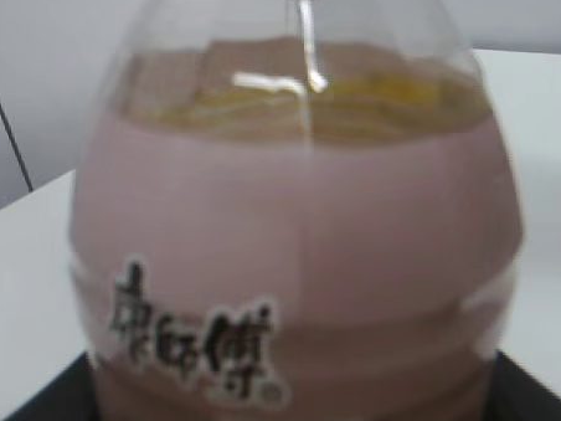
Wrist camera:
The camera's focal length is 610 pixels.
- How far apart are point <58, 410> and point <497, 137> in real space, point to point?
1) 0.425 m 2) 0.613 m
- 1
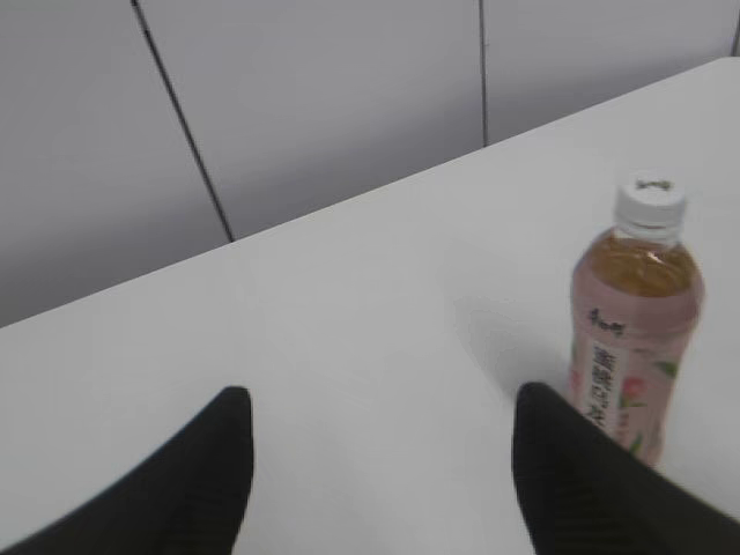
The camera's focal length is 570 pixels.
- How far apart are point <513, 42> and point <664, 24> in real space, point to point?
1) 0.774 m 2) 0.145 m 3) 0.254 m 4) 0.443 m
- 3
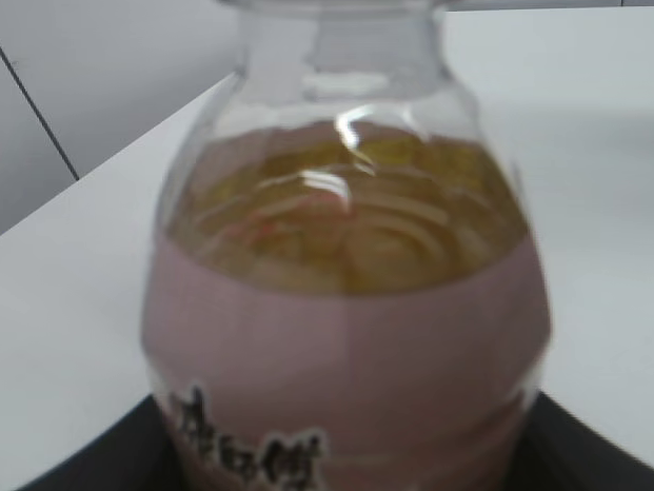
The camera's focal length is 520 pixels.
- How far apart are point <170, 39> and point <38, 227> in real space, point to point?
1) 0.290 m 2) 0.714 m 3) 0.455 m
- 1
